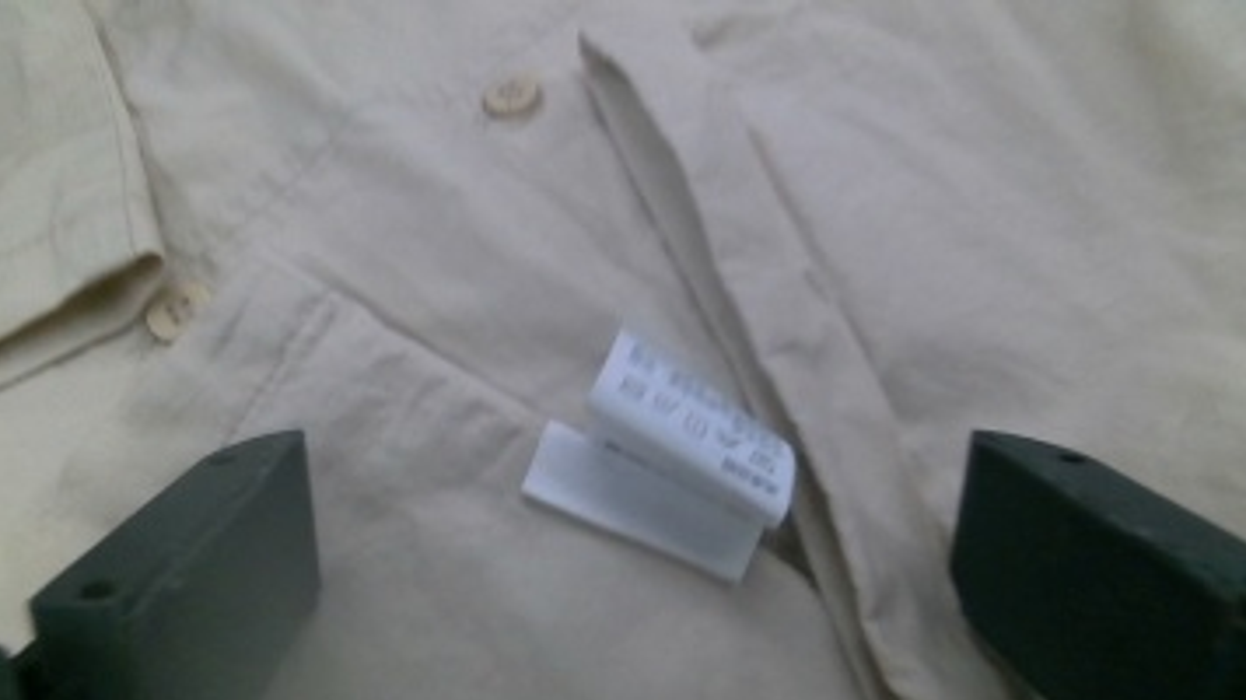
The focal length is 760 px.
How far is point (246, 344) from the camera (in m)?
0.108
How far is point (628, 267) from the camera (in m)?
0.118
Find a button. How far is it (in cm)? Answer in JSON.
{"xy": [183, 299], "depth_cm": 11.8}
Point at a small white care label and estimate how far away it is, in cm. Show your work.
Position in the image: (677, 470)
Opposite edges: (624, 534), (719, 392)
Apparent span = √((719 - 624)² + (534 - 392)²) = 171 px
Physical span ≈ 2.2 cm
Distance = focal length × physical span / apparent span = 760 × 2.2 / 171 = 9.8 cm
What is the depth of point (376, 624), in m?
0.094
